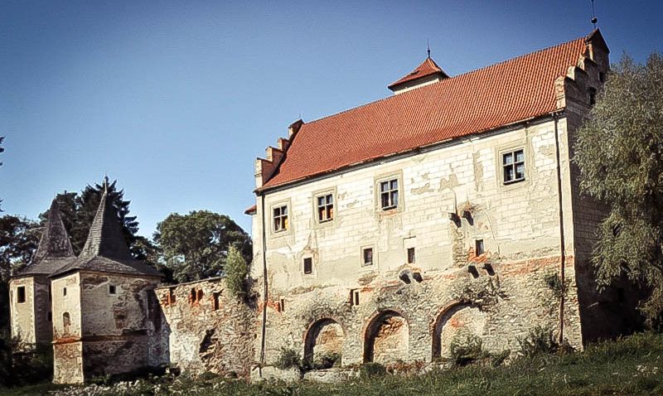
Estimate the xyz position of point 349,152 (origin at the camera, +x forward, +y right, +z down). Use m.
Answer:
(36.16, 0.71, -1.83)

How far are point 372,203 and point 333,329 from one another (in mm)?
5162

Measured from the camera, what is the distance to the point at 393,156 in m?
33.8

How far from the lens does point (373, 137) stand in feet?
118

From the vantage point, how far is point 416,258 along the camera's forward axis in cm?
3247

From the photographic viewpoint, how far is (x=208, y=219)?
66438 mm

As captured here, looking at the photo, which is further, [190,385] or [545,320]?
[190,385]

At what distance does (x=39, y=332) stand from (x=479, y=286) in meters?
25.9

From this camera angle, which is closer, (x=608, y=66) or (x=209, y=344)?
(x=608, y=66)

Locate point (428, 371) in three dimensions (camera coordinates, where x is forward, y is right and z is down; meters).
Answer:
(29.56, 3.17, 5.66)

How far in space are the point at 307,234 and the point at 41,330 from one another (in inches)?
714

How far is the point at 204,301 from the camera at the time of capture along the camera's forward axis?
40219 millimetres

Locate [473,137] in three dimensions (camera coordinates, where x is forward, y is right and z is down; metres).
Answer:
(31.52, 4.94, -2.09)

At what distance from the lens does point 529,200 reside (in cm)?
2972

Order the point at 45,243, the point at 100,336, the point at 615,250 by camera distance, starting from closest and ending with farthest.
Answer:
the point at 615,250 → the point at 100,336 → the point at 45,243

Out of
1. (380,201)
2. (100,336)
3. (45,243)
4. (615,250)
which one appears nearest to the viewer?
(615,250)

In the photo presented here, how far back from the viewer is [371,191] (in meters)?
34.4

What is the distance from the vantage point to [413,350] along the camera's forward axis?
31797 millimetres

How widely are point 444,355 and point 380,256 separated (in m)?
4.56

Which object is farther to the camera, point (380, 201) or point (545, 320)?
point (380, 201)

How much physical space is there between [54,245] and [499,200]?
1087 inches

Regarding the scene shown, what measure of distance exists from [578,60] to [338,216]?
10.7m

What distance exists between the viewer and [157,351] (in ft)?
138
